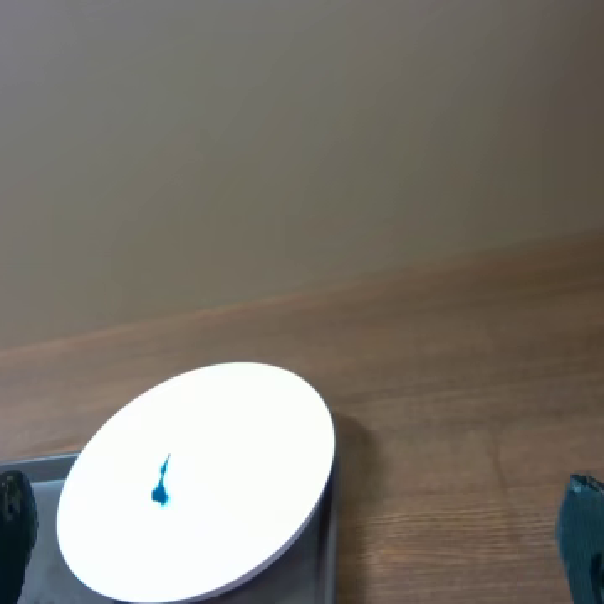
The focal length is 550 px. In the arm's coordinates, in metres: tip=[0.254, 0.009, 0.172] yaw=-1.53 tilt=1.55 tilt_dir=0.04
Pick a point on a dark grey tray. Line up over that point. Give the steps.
Dark grey tray: at (307, 571)
Where the gripper would land: below the image
Gap right in the image ≈ -0.040 m
Gap up in the image ≈ 0.131 m
Image right, in the arm's axes = (cos(yaw), sin(yaw)) = (cos(-1.53), sin(-1.53)) = (0.041, -0.999)
Image up, in the arm's axes = (-sin(yaw), cos(yaw)) = (0.999, 0.041)
Move = gap right × image right + gap up × image up = -0.040 × (0.041, -0.999) + 0.131 × (0.999, 0.041) = (0.129, 0.045) m
New position = tip + move = (0.254, 0.009) + (0.129, 0.045) = (0.383, 0.054) m
Length of the move = √(0.129² + 0.045²) = 0.137 m
Lined up before the move (within 0.02 m)? 0.137 ≥ 0.02, so no
